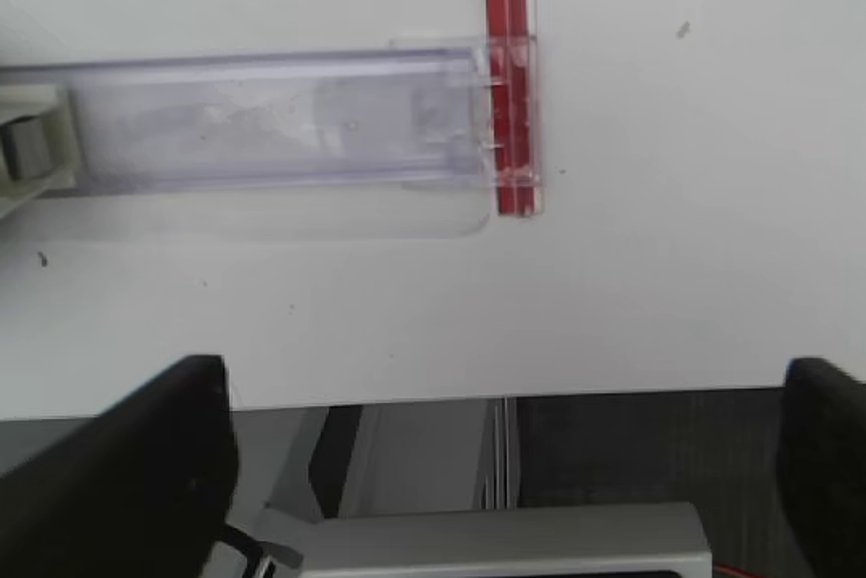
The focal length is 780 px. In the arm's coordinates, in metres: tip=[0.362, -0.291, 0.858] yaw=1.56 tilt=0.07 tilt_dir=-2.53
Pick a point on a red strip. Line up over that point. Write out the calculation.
Red strip: pixel (512, 118)
Spot straight below the gripper: (520, 213)
Offset right in the image ≈ -0.002 m
Offset up in the image ≈ 0.026 m
Image right, in the arm's axes = (cos(yaw), sin(yaw)) = (cos(1.56), sin(1.56)) = (0.011, 1.000)
Image up, in the arm's axes = (-sin(yaw), cos(yaw)) = (-1.000, 0.011)
Move = offset right × image right + offset up × image up = -0.002 × (0.011, 1.000) + 0.026 × (-1.000, 0.011) = (-0.026, -0.002) m
Goal = tip + move = (0.362, -0.291) + (-0.026, -0.002) = (0.336, -0.293) m
Distance to move = √((-0.026)² + (-0.002)²) = 0.026 m
Lined up to begin with (within 0.02 m)? 0.026 ≥ 0.02, so no
